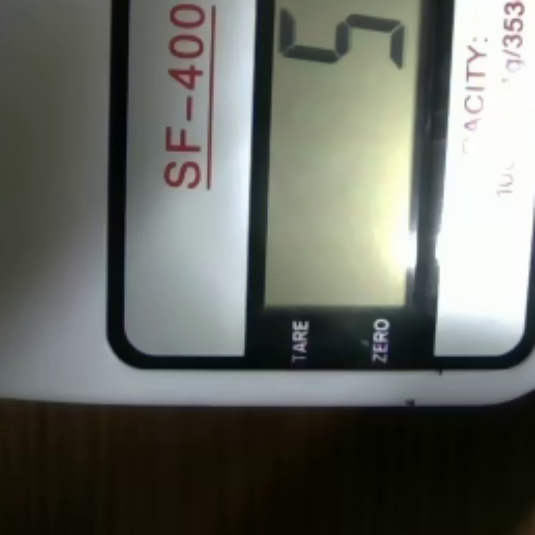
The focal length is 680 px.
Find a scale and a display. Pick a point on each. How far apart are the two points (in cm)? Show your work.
Scale: pixel (303, 171), depth: about 8.7 cm
Display: pixel (341, 241), depth: about 8.8 cm
Offset across the image: about 1.0 cm
Depth offset = 8.8 - 8.7 = 0.1 cm
Total distance = sqrt(offset across the image^2 + depth offset^2) = sqrt(1.0^2 + 0.1^2) = 1.0 cm
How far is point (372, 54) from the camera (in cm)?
8.7
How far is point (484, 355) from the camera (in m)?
0.091
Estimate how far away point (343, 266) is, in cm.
8.9
